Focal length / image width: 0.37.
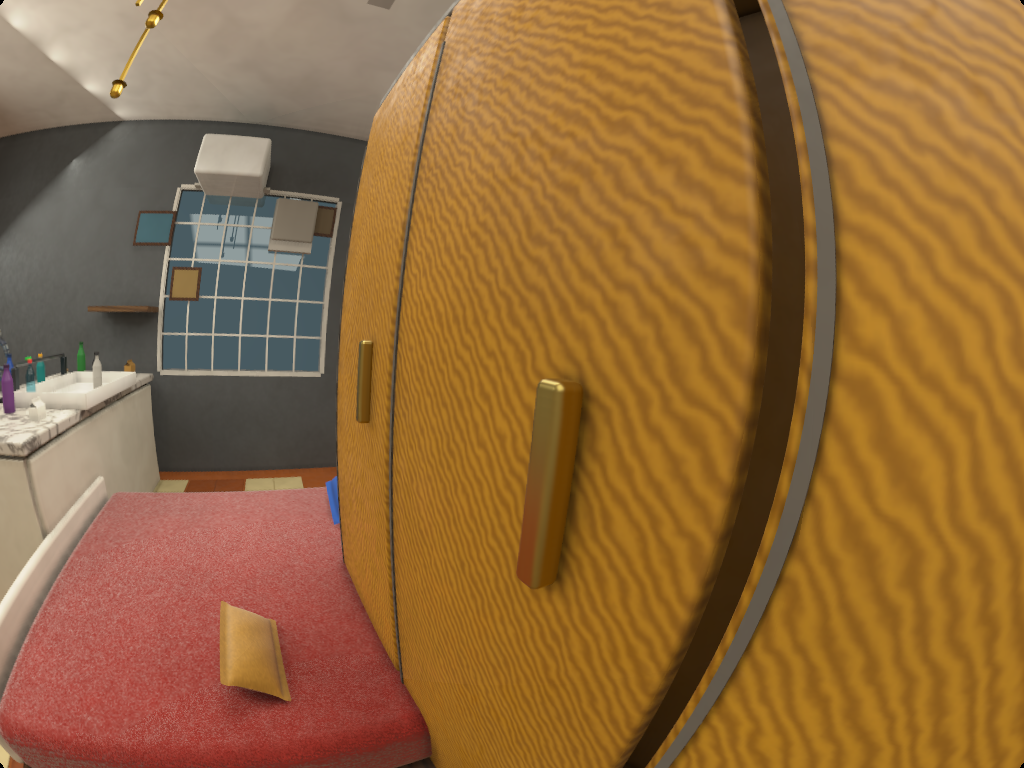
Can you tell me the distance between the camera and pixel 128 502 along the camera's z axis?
1112mm

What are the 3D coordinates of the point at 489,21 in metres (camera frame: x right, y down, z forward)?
(-0.036, -0.581, 0.420)

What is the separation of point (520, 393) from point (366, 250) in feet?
2.428

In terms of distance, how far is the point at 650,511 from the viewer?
0.232 metres

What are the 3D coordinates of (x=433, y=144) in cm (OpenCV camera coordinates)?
(-13.3, -40.6, 55.4)

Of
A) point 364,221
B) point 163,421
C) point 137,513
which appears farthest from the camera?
point 163,421

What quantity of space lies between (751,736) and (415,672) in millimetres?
738

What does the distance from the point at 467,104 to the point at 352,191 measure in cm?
303.4

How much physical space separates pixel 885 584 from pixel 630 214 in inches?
10.92

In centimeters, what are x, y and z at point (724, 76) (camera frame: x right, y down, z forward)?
(14.0, -20.2, 16.7)

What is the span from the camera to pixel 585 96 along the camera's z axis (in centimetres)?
27.2

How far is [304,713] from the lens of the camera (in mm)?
556

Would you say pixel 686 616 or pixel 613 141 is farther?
pixel 613 141

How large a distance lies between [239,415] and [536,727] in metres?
3.245

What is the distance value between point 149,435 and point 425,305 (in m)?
2.944

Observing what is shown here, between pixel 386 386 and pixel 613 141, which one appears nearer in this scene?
pixel 613 141

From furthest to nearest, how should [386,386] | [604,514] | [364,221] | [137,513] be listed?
[137,513] → [364,221] → [386,386] → [604,514]

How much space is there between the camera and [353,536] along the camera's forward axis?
3.379ft

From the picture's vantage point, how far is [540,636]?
0.319 m

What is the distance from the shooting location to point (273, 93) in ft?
6.080

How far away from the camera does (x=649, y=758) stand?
659mm

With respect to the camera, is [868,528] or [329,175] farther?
[329,175]

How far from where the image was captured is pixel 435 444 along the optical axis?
506 mm
